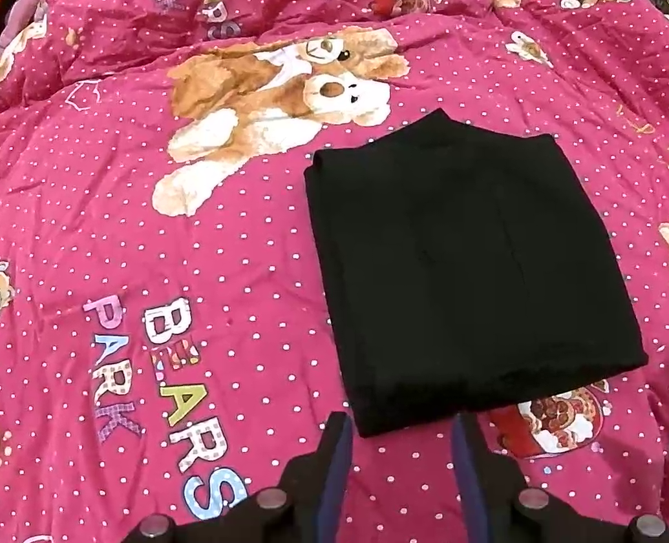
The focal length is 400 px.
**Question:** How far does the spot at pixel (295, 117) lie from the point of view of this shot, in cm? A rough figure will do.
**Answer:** Roughly 33 cm.

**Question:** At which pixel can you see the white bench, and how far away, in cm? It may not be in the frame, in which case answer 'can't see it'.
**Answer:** can't see it

